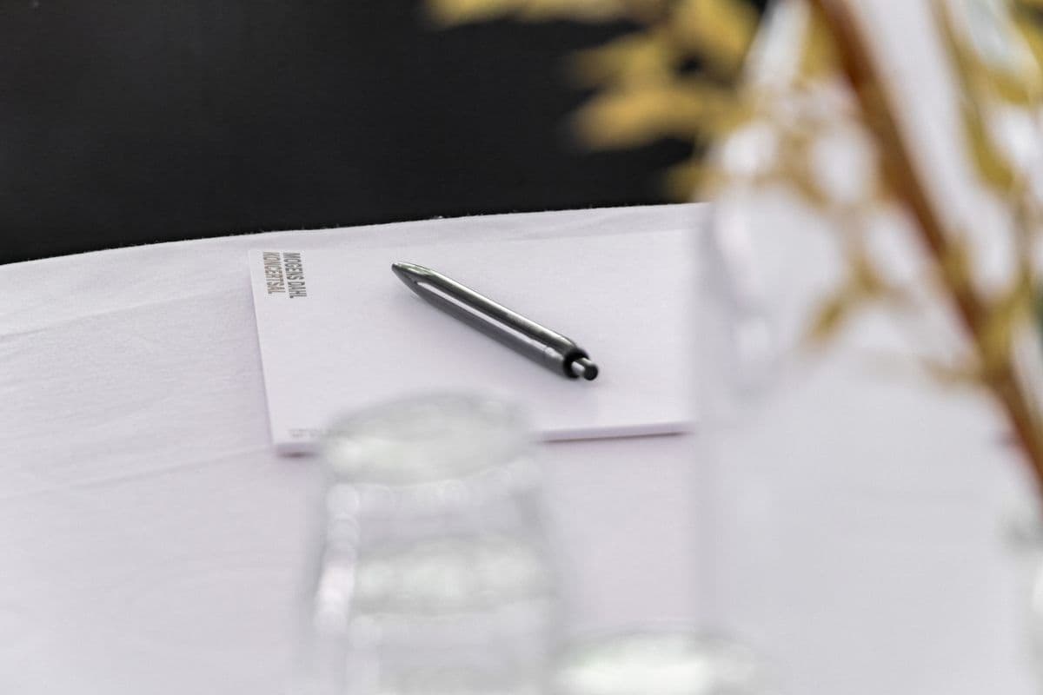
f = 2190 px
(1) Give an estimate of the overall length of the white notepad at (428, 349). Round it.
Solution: The estimate for the length of the white notepad at (428, 349) is 8 inches.
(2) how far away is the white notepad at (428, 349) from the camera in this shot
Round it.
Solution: The estimated depth of the white notepad at (428, 349) from the camera is 39 inches.
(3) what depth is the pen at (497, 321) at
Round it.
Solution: Looking through the camera, the pen at (497, 321) is about 39 inches away.
